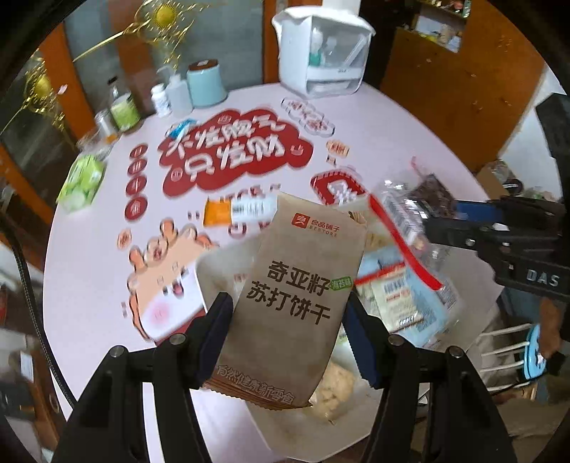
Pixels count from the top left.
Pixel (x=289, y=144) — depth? 440mm
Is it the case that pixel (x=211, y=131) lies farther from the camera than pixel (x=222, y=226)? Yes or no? Yes
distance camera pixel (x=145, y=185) 376mm
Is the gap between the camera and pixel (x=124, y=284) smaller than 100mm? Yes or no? No
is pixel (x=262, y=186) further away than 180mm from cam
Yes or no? Yes
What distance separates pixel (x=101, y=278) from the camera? 281mm
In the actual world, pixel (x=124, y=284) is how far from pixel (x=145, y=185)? 209mm
